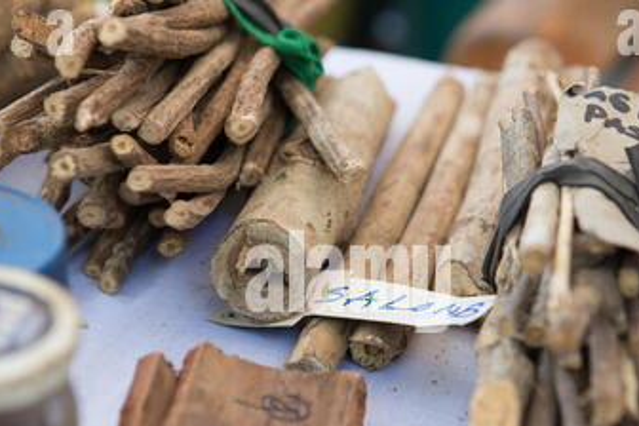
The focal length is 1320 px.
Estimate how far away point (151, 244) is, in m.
0.61
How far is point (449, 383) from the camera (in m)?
0.55
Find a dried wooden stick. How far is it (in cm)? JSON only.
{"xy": [392, 213], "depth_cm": 62.2}
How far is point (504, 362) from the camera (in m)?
0.46
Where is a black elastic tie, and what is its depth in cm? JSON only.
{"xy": [613, 189], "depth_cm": 49.1}
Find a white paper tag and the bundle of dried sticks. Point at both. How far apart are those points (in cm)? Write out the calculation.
White paper tag: at (375, 305), depth ≈ 54.2 cm
Bundle of dried sticks: at (573, 307), depth ≈ 44.2 cm
Gap in the image plane ≈ 6.4 cm
Depth gap = 54.2 − 44.2 = 10.0 cm
Total distance = √(gap in the image plane² + depth gap²) = √(6.4² + 10.0²) = 11.9 cm
